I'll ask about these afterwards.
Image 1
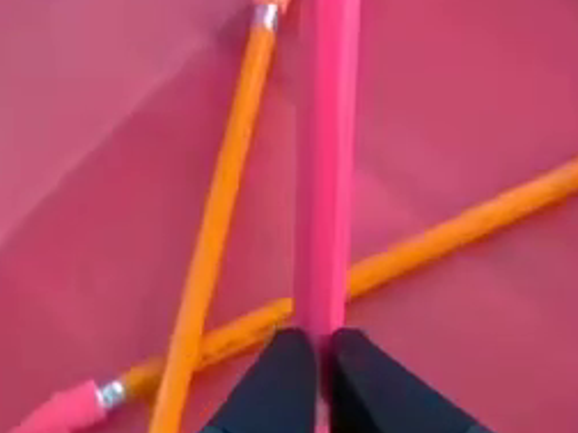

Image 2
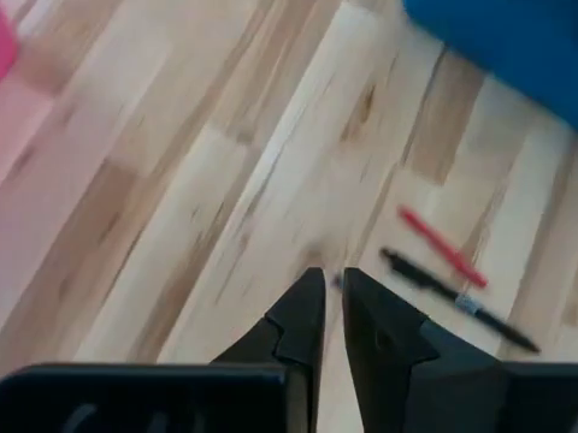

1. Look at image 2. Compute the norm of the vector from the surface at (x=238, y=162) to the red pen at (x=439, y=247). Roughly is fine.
Estimated: 16 cm.
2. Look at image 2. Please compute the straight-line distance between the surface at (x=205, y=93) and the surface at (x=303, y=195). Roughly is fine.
Straight line: 10 cm.
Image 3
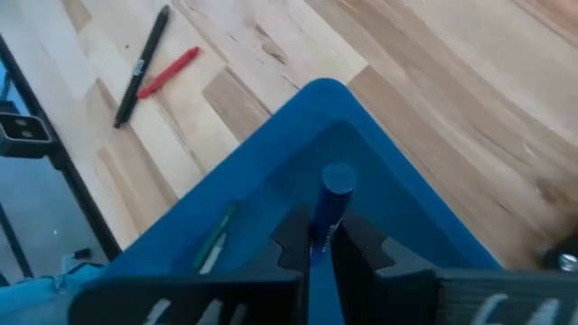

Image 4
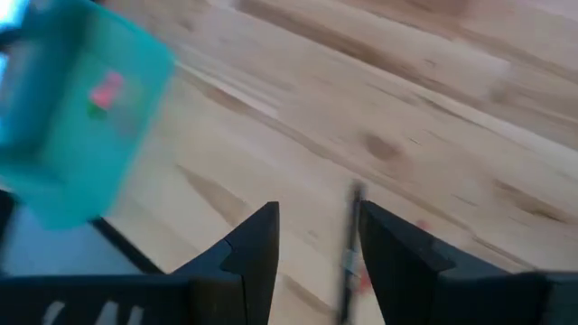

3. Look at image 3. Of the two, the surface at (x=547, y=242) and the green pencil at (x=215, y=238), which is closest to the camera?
The surface at (x=547, y=242).
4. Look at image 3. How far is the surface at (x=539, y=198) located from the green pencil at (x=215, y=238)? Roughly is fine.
Estimated: 26 cm.
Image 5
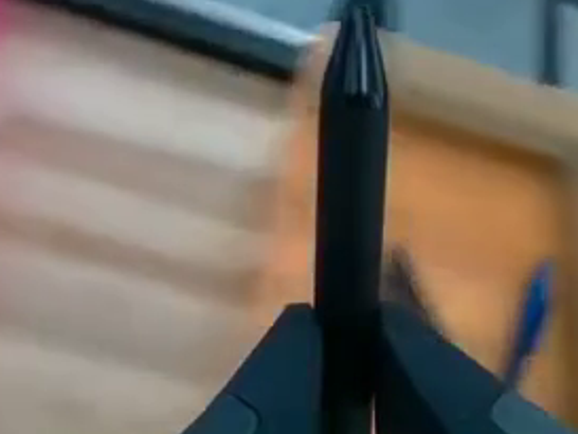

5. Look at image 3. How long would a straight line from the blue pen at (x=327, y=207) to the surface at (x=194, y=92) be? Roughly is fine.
Just about 26 cm.
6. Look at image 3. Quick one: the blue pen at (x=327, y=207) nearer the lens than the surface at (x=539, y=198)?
Yes
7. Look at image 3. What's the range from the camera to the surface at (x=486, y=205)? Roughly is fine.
Roughly 21 cm from the viewpoint.
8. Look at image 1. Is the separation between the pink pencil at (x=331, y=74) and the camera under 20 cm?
Yes
